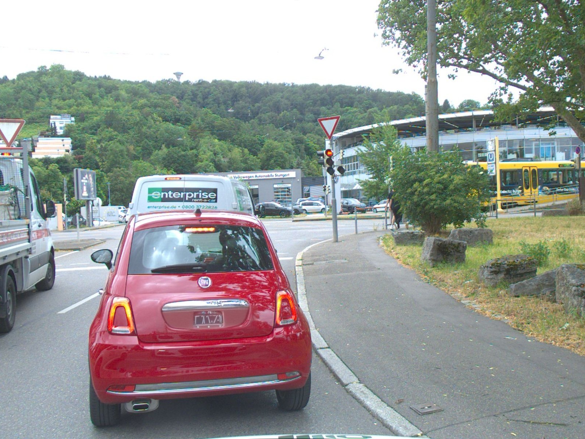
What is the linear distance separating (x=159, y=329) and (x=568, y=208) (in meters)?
27.9

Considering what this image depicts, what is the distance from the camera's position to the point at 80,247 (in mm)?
19766

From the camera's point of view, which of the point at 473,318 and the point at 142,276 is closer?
the point at 142,276

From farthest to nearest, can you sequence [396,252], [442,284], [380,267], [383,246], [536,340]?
[383,246]
[396,252]
[380,267]
[442,284]
[536,340]

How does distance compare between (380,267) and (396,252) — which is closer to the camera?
(380,267)

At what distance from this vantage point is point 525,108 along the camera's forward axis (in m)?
22.6

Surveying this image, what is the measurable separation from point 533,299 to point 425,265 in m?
3.45

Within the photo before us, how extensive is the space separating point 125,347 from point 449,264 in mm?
8203

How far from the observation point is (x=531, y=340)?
614 centimetres

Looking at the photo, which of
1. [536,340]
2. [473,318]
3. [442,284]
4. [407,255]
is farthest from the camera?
[407,255]

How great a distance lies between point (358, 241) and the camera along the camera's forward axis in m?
18.6

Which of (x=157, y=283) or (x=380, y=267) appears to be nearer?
(x=157, y=283)

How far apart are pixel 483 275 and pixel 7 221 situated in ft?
23.3

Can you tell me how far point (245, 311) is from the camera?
4.08 meters

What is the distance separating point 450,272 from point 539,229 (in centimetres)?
983

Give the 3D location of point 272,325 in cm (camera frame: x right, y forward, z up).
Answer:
(-14, 412, -70)

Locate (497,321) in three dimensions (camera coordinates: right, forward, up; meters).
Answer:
(2.46, 7.09, -1.17)

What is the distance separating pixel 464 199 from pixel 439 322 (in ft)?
36.3

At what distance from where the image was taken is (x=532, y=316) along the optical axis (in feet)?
23.3

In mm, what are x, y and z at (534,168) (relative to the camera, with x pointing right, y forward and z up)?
(17793, 43368, 3552)

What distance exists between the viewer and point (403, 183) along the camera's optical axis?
18.6 meters

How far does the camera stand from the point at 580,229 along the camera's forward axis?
18.4 meters

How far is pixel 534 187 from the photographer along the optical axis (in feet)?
142
